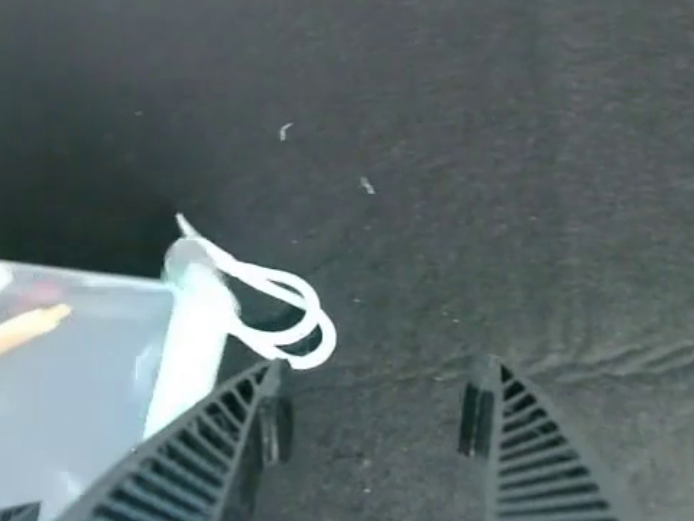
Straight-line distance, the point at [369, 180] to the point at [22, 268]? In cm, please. 18.0 centimetres
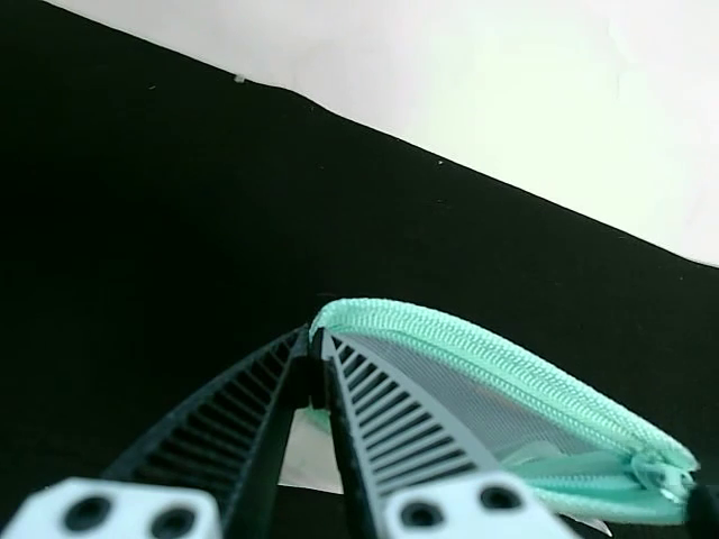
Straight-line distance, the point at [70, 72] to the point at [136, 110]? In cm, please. 3.3 centimetres
